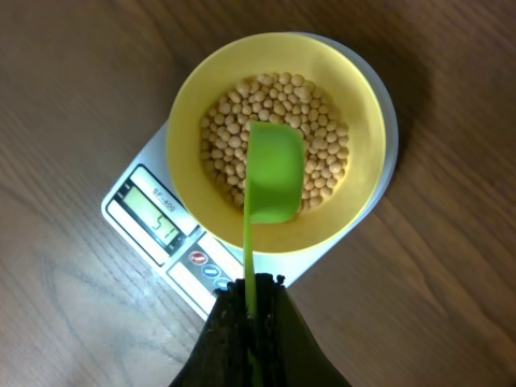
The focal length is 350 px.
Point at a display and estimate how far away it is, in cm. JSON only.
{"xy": [146, 211], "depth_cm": 27.9}
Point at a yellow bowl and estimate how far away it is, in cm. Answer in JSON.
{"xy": [266, 53], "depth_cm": 19.7}
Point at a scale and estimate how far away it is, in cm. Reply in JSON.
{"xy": [195, 262], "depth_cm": 27.6}
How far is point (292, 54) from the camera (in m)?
0.196
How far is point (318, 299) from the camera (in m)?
0.280
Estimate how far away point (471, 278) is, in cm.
25.7
